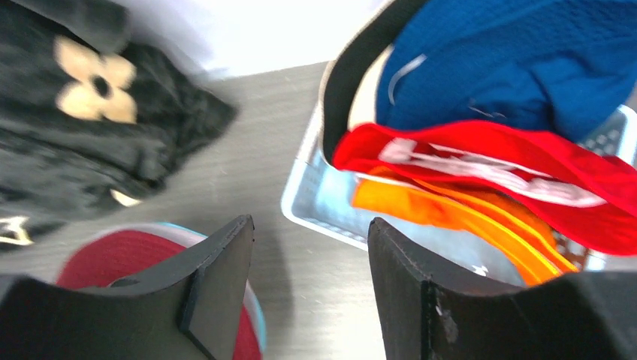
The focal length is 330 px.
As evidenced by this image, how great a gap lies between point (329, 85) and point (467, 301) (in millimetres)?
310

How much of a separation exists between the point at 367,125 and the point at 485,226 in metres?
0.136

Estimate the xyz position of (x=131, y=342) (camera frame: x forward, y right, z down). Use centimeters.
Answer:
(5.7, -3.2, 2.8)

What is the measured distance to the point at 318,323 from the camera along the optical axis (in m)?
0.405

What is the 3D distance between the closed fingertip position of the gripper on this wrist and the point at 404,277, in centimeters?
6.7

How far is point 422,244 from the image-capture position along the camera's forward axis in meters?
0.393

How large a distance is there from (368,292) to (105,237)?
29.4 cm

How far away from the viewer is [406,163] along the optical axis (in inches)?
12.81

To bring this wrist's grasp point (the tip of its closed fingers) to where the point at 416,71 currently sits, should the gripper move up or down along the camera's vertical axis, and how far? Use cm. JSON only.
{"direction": "up", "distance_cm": 13.0}

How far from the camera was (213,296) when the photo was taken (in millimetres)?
92

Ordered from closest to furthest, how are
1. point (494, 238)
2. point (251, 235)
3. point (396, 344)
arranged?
point (396, 344) < point (251, 235) < point (494, 238)

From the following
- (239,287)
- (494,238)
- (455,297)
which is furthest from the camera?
(494,238)

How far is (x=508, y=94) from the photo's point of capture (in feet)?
0.976

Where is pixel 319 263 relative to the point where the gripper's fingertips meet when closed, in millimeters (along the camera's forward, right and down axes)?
(268, 10, 84)

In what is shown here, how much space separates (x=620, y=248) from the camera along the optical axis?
23.0cm

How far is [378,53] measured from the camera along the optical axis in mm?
330

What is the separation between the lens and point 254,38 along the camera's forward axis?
449mm

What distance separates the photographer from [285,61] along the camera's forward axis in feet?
1.550

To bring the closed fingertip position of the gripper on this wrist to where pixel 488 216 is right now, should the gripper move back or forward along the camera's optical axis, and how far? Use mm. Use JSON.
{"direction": "forward", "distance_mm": 112}

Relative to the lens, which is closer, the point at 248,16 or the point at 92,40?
the point at 92,40

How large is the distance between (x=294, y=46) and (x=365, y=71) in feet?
0.536

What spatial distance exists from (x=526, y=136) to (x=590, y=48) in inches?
3.79

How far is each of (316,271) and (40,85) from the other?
34.4 cm

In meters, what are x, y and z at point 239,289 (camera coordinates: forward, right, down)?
(0.123, -0.029, 0.040)

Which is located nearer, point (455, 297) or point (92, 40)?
point (455, 297)

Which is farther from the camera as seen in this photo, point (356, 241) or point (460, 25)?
point (356, 241)

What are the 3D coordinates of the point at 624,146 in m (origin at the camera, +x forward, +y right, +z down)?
(0.287, 0.277, -0.033)
